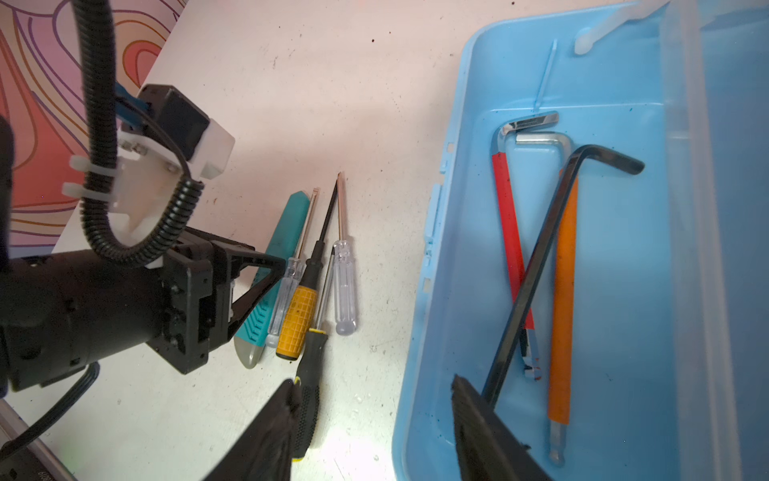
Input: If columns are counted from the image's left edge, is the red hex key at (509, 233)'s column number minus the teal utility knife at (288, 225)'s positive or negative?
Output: positive
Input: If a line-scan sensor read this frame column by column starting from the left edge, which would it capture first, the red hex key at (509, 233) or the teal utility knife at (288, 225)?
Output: the teal utility knife
